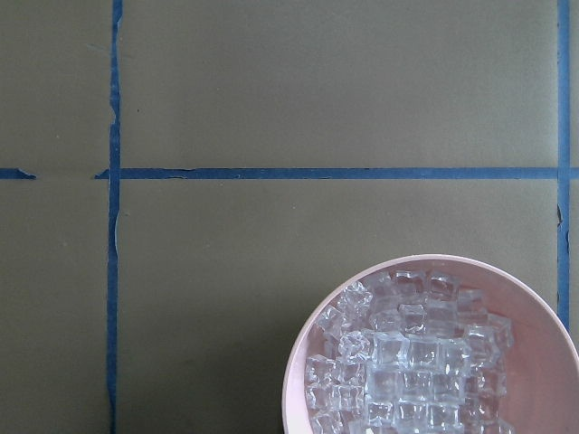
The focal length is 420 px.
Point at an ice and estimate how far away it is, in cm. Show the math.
Pixel: (412, 314)
Opposite edges: (412, 305), (412, 333)
Apparent span = 333 − 305 = 28 px
True span ≈ 2.1 cm
Distance = focal length × true span ÷ apparent span = 420 × 2.1 ÷ 28 = 31.5 cm
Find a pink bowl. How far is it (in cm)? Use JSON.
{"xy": [539, 404], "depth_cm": 30.9}
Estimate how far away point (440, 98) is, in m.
0.373
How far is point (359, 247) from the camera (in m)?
0.376
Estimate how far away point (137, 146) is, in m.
0.383
